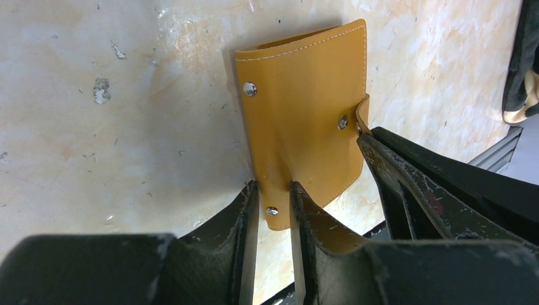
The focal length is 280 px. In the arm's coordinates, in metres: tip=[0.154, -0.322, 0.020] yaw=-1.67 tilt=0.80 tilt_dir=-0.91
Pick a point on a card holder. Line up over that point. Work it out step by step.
Card holder: pixel (305, 108)
Going straight down, the gripper lands at: (273, 188)
Offset right in the image ≈ 0.016 m
Offset up in the image ≈ 0.043 m
Image right, in the arm's axes = (cos(yaw), sin(yaw)) = (cos(-1.67), sin(-1.67)) = (-0.099, -0.995)
Image up, in the arm's axes = (-sin(yaw), cos(yaw)) = (0.995, -0.099)
Move = offset right · image right + offset up · image up = 0.016 · (-0.099, -0.995) + 0.043 · (0.995, -0.099) = (0.041, -0.020) m
New position = tip + move = (0.154, -0.322) + (0.041, -0.020) = (0.195, -0.342) m
Length of the move = √(0.041² + (-0.020)²) = 0.046 m
Lined up already (within 0.02 m)? 0.046 ≥ 0.02, so no
